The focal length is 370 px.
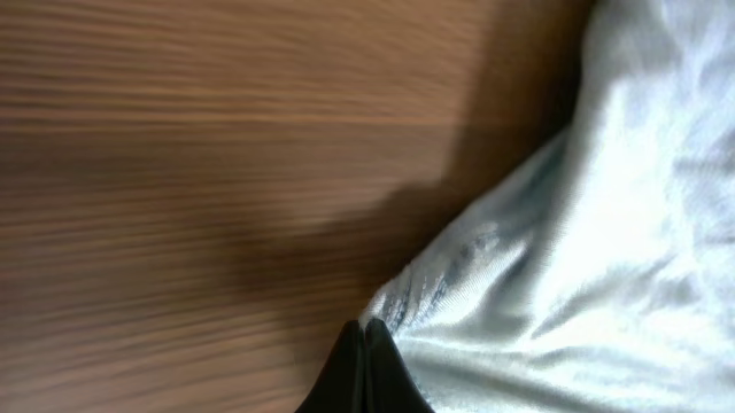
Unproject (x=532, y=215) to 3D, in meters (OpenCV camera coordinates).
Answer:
(0.055, 0.003, 0.126)

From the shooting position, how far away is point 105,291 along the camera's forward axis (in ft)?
0.29

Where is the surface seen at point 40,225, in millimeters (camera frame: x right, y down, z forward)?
(-72, 4, 81)

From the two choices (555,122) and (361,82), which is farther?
(555,122)

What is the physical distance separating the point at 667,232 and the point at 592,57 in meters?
0.09

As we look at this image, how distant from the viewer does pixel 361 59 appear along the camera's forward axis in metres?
0.10

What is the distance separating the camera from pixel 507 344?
13.3 cm

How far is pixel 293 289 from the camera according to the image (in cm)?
10.4

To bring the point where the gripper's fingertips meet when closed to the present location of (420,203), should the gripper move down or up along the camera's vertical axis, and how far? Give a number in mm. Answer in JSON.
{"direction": "up", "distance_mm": 35}

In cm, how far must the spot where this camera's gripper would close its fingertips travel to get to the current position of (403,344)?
3.1

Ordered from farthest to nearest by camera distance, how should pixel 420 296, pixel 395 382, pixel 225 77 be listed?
1. pixel 420 296
2. pixel 225 77
3. pixel 395 382

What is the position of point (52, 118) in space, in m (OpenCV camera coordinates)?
(-0.067, -0.019, 0.078)

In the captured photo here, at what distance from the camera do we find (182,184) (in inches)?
3.51

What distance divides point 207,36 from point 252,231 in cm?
4.8

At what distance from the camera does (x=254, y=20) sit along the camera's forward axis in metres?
0.09

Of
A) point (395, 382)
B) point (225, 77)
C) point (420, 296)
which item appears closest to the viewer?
point (395, 382)

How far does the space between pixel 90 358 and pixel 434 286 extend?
3.69 inches

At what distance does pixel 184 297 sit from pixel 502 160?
0.10 m

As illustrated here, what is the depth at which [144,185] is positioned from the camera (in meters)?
0.09

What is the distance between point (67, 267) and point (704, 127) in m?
0.23

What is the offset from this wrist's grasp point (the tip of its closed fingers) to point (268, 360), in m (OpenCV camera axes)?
(-0.028, 0.010, 0.010)

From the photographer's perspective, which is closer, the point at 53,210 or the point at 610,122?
the point at 53,210

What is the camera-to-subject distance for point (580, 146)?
12.4 cm

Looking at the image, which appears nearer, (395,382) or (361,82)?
(395,382)

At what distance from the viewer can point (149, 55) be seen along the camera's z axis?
0.08 metres

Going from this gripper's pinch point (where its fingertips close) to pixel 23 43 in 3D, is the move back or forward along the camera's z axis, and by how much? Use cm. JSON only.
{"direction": "back", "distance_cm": 2.1}

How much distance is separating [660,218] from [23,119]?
0.21 meters
